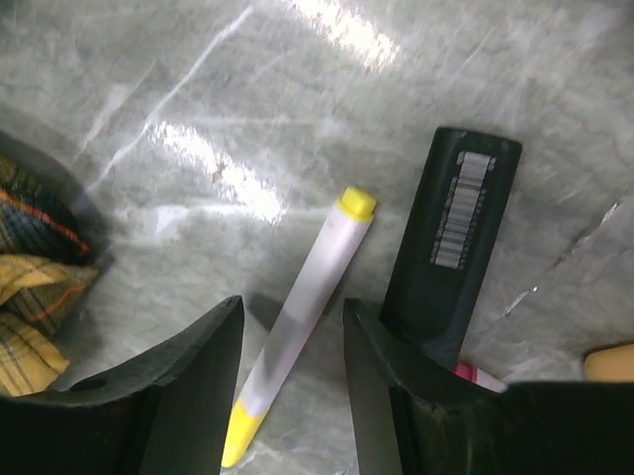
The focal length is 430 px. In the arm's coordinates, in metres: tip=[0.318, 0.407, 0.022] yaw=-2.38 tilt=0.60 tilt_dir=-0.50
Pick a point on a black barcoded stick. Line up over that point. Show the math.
Black barcoded stick: pixel (453, 230)
Going straight down, the gripper lands at: (290, 308)
Gap right in the image: about 0.050 m
Gap up in the image: about 0.032 m
Image right, in the arm's axes = (cos(yaw), sin(yaw)) = (cos(-2.38), sin(-2.38)) = (-0.724, -0.690)
Image up, in the arm's axes = (-sin(yaw), cos(yaw)) = (0.690, -0.724)
Move = gap right * image right + gap up * image up = 0.050 * (-0.724, -0.690) + 0.032 * (0.690, -0.724) = (-0.014, -0.058) m
New position = tip + move = (0.318, 0.407) + (-0.014, -0.058) = (0.304, 0.349) m
Distance to move = sqrt((-0.014)^2 + (-0.058)^2) = 0.060 m
Lined up already (within 0.02 m)? 0.060 >= 0.02, so no
